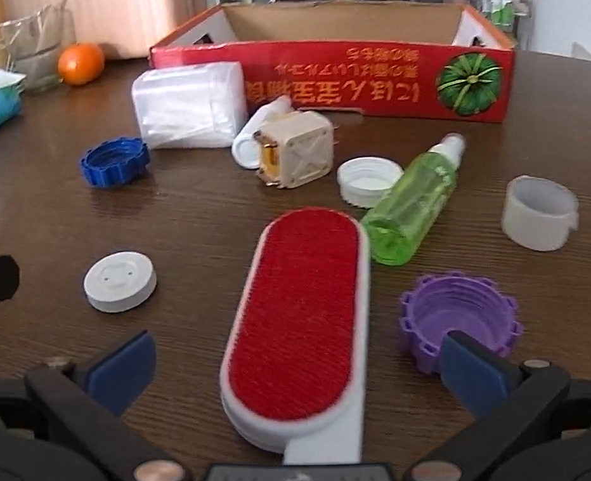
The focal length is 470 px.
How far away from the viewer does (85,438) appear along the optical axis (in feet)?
0.205

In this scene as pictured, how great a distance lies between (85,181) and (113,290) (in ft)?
0.502

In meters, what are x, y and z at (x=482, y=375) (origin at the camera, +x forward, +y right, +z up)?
(0.104, 0.045, -0.033)

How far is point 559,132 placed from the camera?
0.373m

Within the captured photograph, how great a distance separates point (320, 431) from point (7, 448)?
116mm

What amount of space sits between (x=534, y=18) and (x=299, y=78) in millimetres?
1835

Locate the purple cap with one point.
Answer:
[458, 322]

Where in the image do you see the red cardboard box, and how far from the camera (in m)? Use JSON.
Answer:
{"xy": [337, 76], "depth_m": 0.382}

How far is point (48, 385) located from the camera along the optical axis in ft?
0.249

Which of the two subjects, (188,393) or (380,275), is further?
(380,275)

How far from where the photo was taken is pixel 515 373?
0.310 feet

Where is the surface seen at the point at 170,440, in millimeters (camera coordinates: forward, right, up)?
(175, -51, -81)

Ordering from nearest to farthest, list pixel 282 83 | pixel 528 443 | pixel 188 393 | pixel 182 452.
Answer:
pixel 528 443, pixel 182 452, pixel 188 393, pixel 282 83

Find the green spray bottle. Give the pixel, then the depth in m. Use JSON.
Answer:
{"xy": [410, 209], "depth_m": 0.244}

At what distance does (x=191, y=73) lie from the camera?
1.100 feet

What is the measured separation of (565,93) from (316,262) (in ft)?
1.375

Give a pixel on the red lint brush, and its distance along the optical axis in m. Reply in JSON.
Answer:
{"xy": [299, 325], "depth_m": 0.186}

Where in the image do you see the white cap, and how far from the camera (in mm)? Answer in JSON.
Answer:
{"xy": [366, 177], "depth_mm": 296}

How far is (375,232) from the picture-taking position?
243 mm

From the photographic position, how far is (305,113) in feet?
1.039

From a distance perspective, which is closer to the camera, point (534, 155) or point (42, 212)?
point (42, 212)

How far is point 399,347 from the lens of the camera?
206 mm
